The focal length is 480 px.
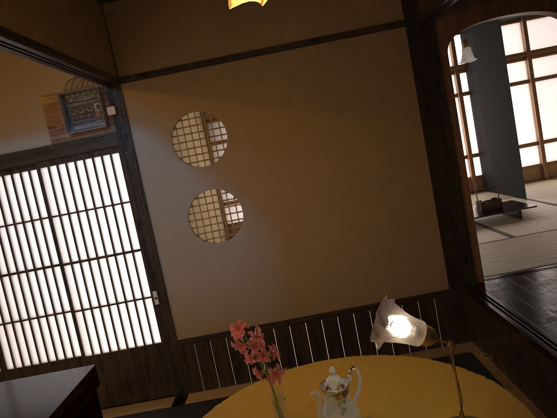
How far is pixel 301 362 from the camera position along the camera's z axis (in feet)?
12.3

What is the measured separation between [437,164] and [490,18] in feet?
3.68

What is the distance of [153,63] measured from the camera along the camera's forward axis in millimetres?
3566

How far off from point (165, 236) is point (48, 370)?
1460mm

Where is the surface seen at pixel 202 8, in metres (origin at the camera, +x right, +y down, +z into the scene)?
(-0.56, -1.36, 3.53)

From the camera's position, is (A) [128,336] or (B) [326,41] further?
(A) [128,336]

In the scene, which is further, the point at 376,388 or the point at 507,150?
the point at 507,150

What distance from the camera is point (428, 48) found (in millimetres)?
3532

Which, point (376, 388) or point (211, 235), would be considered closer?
point (376, 388)

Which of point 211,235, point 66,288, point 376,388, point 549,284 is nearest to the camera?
point 376,388

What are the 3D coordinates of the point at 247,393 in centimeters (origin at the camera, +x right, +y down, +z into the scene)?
(-14, 89, 217)

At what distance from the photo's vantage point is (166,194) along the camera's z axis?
3.66 metres

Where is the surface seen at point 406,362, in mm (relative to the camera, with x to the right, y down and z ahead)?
(576, 751, 2167)

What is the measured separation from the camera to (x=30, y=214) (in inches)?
147

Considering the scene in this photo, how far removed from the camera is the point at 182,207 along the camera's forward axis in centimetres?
366

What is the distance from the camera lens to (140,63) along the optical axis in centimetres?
357

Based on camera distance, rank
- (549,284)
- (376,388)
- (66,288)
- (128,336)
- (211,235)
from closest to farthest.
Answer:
(376,388), (549,284), (66,288), (128,336), (211,235)

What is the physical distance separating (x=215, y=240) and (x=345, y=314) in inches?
136

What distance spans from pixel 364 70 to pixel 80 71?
1.95 metres

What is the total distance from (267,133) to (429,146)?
1.21 meters

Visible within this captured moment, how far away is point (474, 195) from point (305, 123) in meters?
4.98

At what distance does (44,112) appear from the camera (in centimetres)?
360

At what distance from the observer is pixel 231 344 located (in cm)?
177
